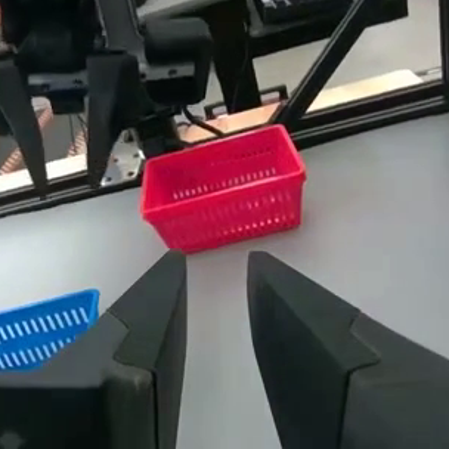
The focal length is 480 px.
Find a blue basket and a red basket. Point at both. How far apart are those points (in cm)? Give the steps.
Blue basket: at (8, 340), depth ~ 38.3 cm
Red basket: at (220, 198), depth ~ 42.7 cm
Gap in the image plane ~ 20.8 cm
Depth gap = 42.7 - 38.3 = 4.4 cm
Straight-line distance = sqrt(gap in the image plane**2 + depth gap**2) = sqrt(20.8**2 + 4.4**2) = 21.3 cm
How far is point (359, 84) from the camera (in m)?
0.681
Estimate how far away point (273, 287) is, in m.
0.085
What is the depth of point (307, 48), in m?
0.905
